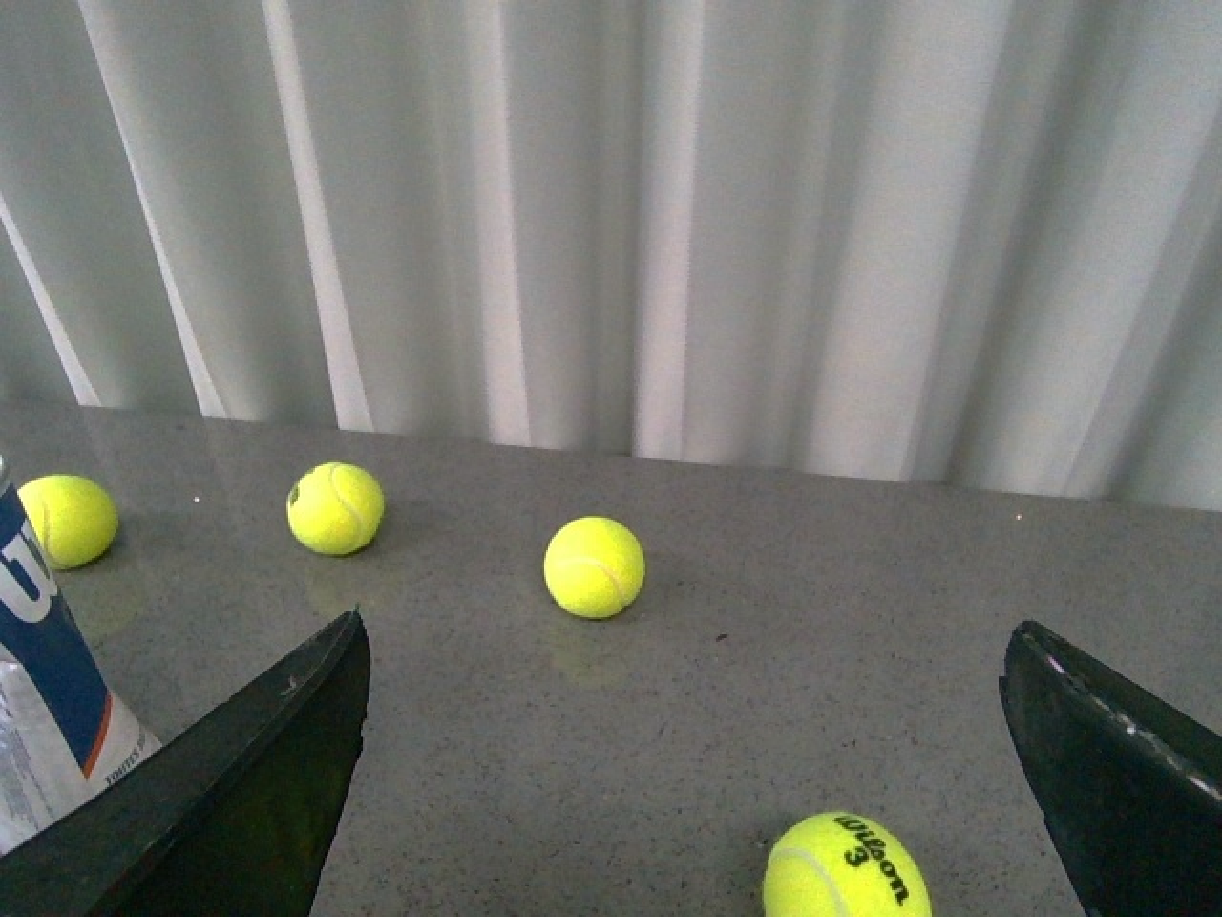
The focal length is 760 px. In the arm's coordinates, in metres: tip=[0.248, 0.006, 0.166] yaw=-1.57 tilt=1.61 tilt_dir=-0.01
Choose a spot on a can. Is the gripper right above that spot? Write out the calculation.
Can: pixel (48, 690)
Going straight down, the gripper lands: below the picture
Gap right in the picture ≈ -0.210 m
Gap up in the picture ≈ 0.121 m
Picture right, in the arm's axes = (cos(yaw), sin(yaw)) = (cos(-1.57), sin(-1.57)) = (0.001, -1.000)
Picture up, in the arm's axes = (-sin(yaw), cos(yaw)) = (1.000, 0.001)
Move = gap right × picture right + gap up × picture up = -0.210 × (0.001, -1.000) + 0.121 × (1.000, 0.001) = (0.121, 0.210) m
Goal = tip + move = (0.248, 0.006) + (0.121, 0.210) = (0.369, 0.216) m
Distance to move = √(0.121² + 0.210²) = 0.242 m
Lined up (within 0.02 m)? 0.242 ≥ 0.02, so no
